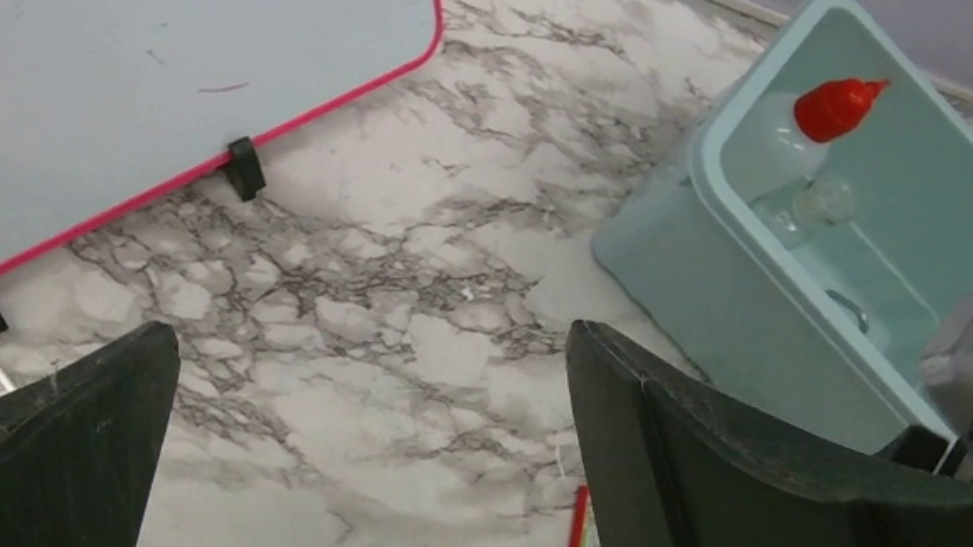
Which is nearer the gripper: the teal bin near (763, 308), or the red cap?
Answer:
The teal bin
